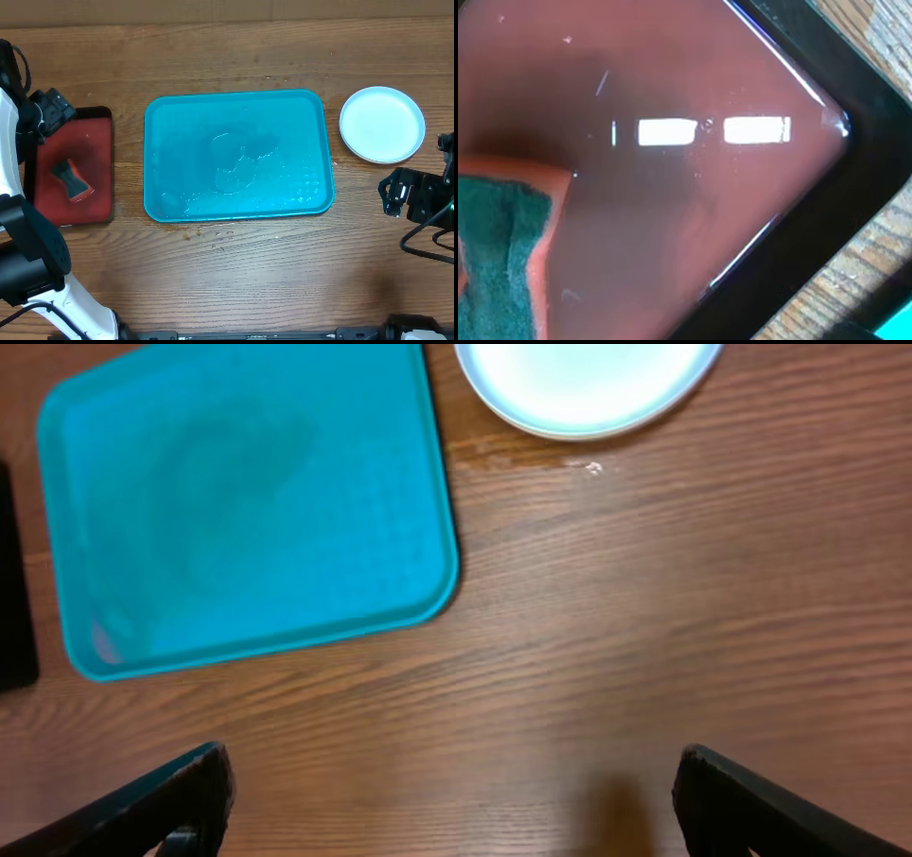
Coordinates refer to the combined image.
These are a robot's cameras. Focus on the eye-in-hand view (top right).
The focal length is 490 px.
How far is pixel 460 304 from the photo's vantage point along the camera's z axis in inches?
7.56

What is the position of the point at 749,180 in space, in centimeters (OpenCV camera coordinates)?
(2.9, 0.5, 23.7)

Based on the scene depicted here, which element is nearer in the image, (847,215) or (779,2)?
(779,2)

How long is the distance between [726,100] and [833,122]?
5.1 centimetres

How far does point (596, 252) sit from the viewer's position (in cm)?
22.8

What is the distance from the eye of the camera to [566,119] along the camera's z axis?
209 mm

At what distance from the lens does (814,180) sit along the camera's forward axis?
0.24 m

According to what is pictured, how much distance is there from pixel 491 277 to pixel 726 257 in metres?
0.11

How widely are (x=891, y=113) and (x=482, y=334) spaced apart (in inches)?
7.56

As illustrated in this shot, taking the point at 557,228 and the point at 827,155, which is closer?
the point at 557,228

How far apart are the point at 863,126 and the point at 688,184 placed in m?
0.08

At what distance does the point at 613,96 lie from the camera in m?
0.21

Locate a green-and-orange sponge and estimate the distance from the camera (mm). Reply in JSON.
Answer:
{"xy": [499, 268], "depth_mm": 188}

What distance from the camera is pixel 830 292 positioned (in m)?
0.27

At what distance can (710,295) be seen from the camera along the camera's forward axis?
24.6 cm

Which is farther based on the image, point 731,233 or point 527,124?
point 731,233

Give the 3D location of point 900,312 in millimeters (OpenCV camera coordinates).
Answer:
(105, 71, 268)

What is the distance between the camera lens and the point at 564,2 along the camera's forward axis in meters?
0.20
